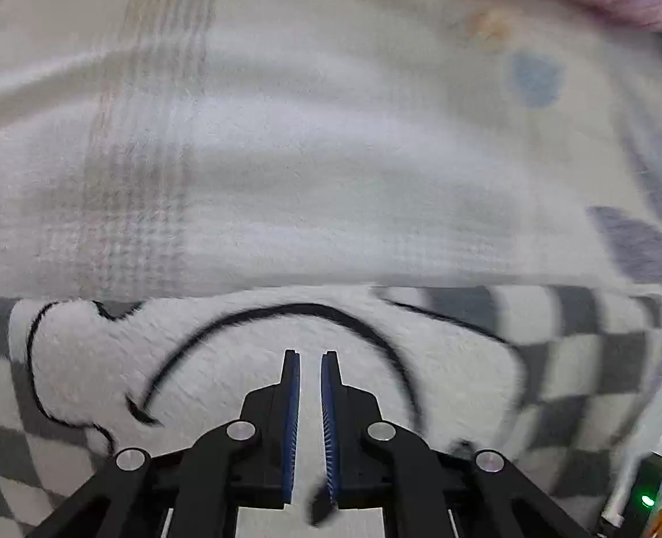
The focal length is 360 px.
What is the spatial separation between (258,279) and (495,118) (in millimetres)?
182

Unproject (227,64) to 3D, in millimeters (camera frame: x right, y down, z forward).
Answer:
(-56, -115, 169)

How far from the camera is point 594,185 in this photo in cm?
22.3

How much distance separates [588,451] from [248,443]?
29.2cm

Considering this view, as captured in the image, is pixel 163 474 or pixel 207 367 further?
pixel 207 367

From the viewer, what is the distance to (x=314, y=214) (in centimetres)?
17.8

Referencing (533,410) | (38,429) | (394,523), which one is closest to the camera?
(394,523)

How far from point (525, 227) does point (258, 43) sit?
0.200 m

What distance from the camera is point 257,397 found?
9.2 cm

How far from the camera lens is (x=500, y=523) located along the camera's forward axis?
48 mm

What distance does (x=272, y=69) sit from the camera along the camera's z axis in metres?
0.174

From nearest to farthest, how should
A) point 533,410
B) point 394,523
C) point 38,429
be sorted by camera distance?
point 394,523 < point 38,429 < point 533,410

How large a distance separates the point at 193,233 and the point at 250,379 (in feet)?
0.253

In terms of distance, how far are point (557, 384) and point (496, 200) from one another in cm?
13.4

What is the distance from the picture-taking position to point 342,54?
0.593 feet

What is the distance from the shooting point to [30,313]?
0.138 m

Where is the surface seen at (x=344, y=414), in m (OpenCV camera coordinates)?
(0.004, 0.037, 0.086)

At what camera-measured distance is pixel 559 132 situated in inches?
8.43

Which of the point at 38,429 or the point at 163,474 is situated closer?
the point at 163,474

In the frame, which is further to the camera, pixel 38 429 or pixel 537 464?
pixel 537 464

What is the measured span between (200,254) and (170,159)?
52 mm

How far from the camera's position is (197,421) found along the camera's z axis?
6.16 inches

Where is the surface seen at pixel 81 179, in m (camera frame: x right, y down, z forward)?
(-0.134, -0.050, 0.153)
